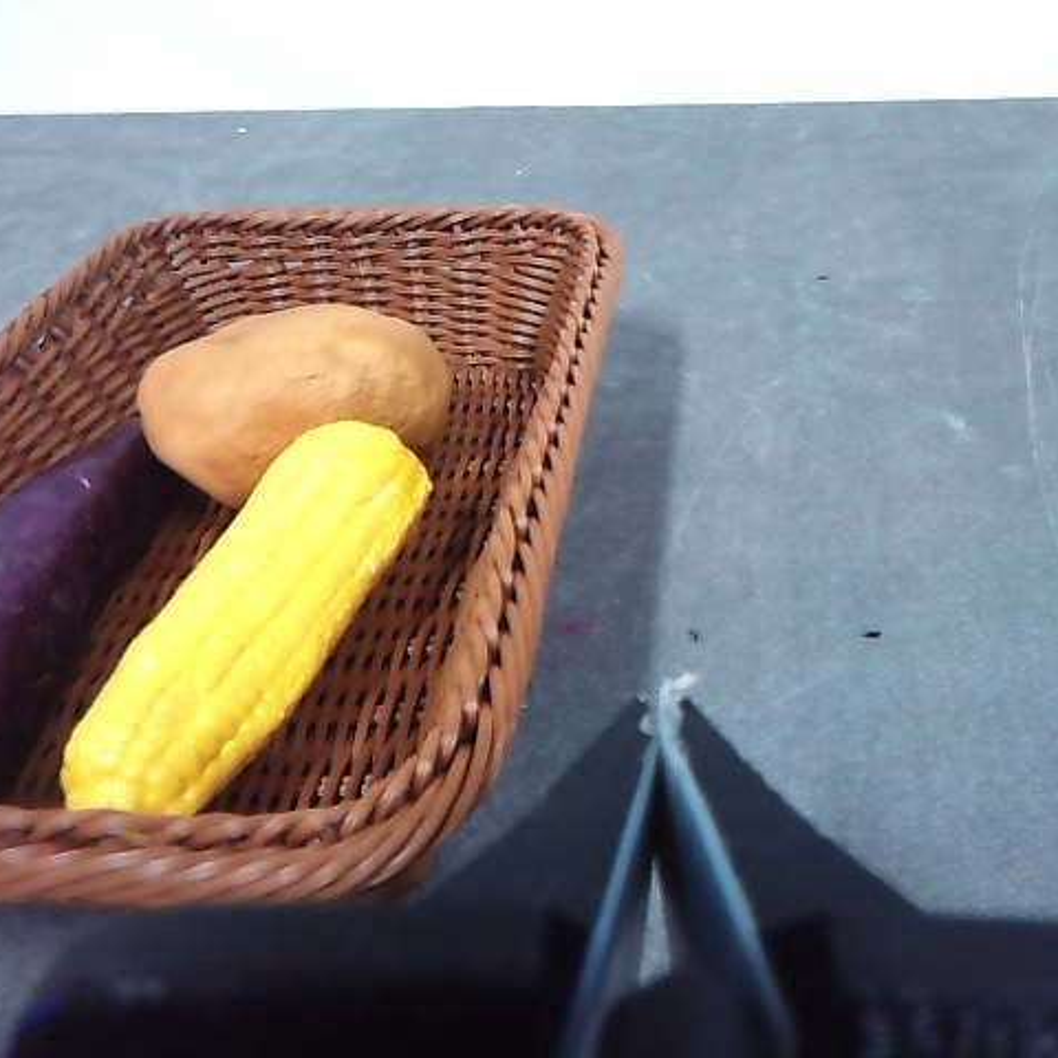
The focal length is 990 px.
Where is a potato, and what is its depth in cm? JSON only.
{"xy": [294, 391], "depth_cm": 28.7}
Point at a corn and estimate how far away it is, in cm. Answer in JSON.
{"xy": [252, 616], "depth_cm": 23.2}
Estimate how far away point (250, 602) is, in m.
0.234
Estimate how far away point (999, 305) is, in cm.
44.8
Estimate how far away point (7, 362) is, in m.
0.311
